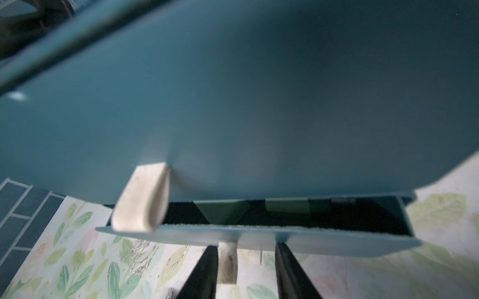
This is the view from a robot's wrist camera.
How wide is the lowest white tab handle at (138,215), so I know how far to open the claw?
1.5 cm
